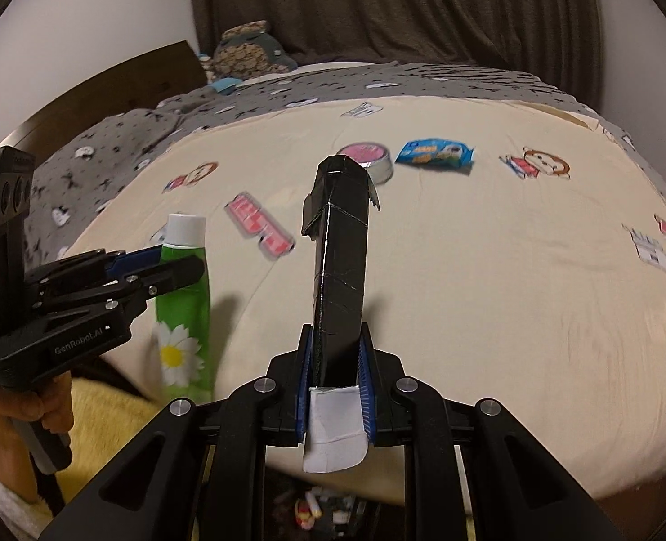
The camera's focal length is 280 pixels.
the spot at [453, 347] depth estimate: 6 in
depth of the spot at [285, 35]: 49 in
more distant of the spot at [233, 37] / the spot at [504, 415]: the spot at [233, 37]
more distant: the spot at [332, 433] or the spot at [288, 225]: the spot at [288, 225]
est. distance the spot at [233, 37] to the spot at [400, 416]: 78 in
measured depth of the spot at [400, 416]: 3 in
